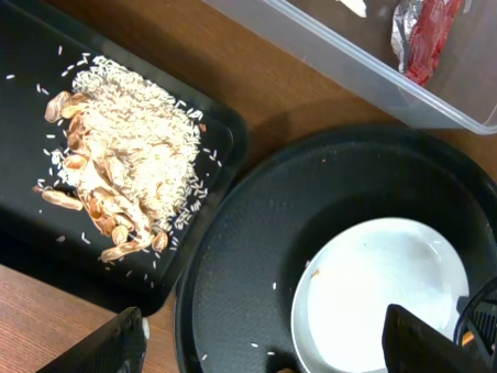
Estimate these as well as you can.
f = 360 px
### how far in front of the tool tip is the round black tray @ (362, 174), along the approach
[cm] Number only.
25.1

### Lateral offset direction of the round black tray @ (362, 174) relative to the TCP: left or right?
right

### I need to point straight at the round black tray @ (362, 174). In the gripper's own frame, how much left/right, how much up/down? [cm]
9.3 to the right, 5.9 down

